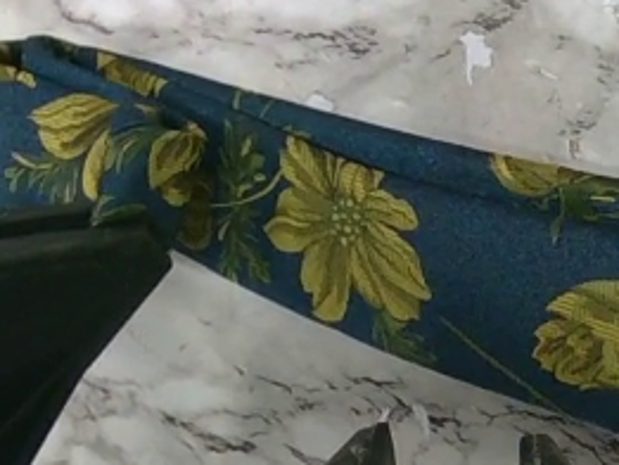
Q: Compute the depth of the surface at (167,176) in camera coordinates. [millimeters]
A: Approximately 194 mm.
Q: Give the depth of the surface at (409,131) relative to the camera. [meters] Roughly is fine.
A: Approximately 0.19 m.
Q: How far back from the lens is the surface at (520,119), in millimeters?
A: Approximately 177 mm.
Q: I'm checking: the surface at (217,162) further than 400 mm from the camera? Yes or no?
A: No.
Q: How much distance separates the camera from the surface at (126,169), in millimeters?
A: Approximately 191 mm.
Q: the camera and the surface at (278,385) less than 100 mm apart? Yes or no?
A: No.
